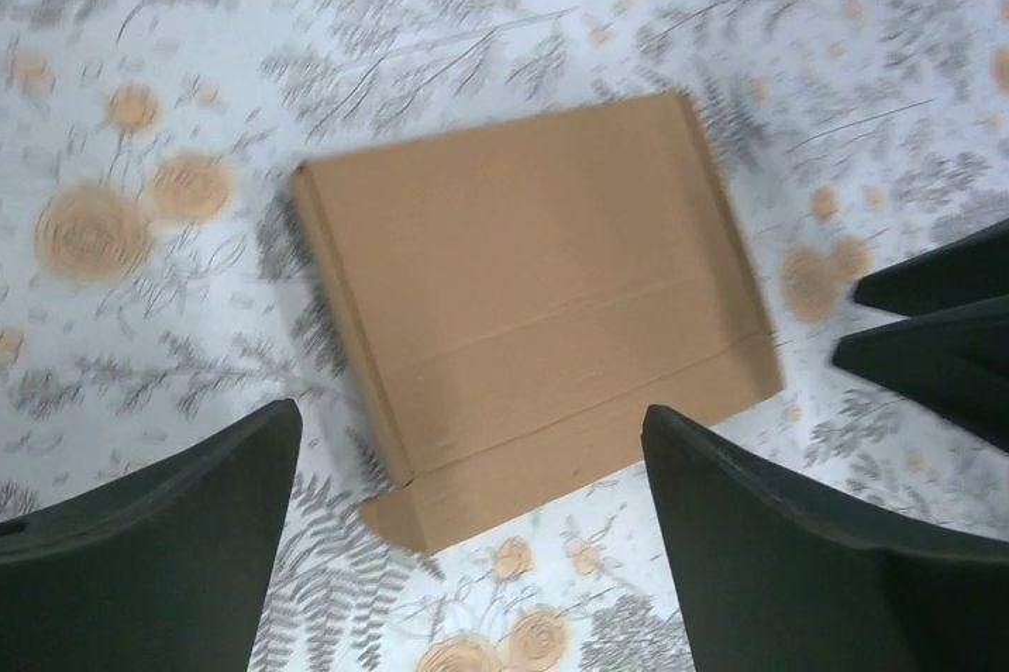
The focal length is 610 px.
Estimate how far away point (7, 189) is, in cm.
22.8
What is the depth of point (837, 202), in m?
0.38
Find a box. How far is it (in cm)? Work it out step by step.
Location: (540, 288)
Opposite edges: (504, 125), (579, 486)
Size in the image = √((579 − 504)² + (486 − 125)²) = 369 px
True size ≈ 16.0 cm
Distance from the camera = focal length × true size ÷ size in the image = 610 × 16.0 ÷ 369 = 26.4 cm
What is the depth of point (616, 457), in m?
0.26
